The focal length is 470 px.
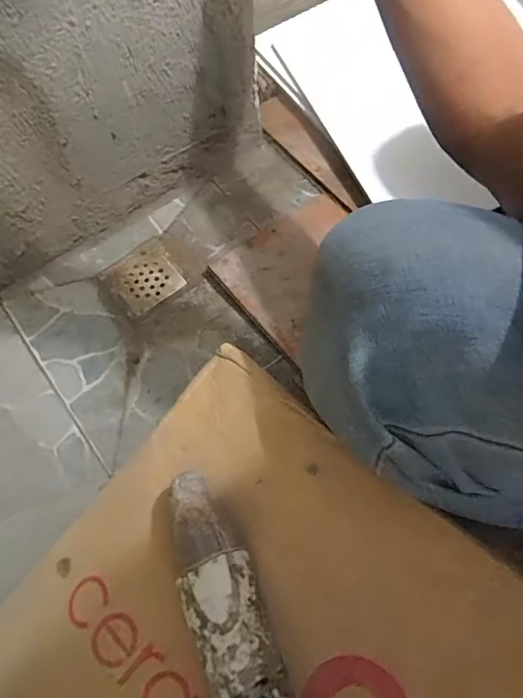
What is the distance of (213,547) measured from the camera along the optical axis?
0.740 ft

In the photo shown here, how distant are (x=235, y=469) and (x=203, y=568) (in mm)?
67

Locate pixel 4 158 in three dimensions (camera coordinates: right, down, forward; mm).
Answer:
(-273, -202, 500)

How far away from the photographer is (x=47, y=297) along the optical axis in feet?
2.089

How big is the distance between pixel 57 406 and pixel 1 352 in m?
0.109

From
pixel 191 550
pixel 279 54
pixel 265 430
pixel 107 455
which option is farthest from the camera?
pixel 279 54

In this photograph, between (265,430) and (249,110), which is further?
(249,110)

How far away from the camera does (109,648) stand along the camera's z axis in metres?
0.246

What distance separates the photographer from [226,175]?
0.698m

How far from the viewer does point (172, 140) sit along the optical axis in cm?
61.6

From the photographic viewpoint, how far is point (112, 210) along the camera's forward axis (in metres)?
0.644

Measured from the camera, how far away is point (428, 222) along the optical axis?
0.208m

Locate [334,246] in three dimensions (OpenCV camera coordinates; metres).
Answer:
(0.035, -0.049, 0.224)

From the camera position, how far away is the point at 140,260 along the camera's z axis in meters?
0.665

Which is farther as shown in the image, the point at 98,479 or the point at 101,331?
the point at 101,331

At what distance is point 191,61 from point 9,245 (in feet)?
1.021

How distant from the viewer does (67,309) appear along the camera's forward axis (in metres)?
0.635

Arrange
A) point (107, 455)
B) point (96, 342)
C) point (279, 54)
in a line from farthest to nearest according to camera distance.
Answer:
1. point (279, 54)
2. point (96, 342)
3. point (107, 455)

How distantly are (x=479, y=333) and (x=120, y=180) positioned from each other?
0.551 m

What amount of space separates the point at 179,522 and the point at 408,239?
17.2 centimetres

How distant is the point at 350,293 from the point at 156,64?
1.493 ft

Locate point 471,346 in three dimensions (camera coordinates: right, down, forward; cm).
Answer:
(8.4, -0.1, 18.8)
